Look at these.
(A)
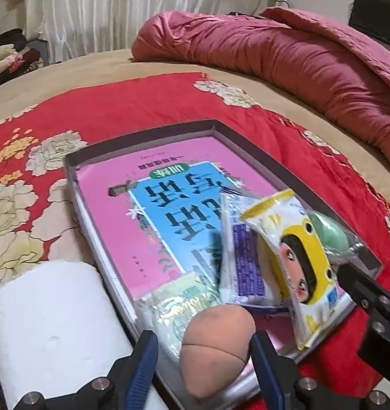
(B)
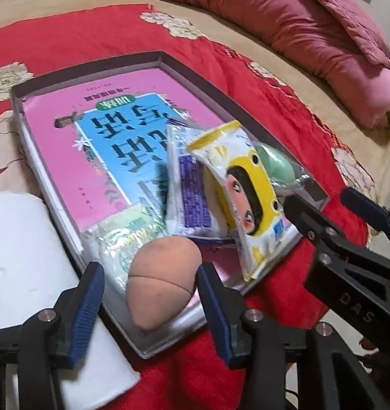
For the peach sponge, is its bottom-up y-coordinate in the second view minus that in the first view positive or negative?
positive
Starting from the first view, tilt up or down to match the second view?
down
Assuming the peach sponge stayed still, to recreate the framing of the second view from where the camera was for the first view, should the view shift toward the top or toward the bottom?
toward the bottom
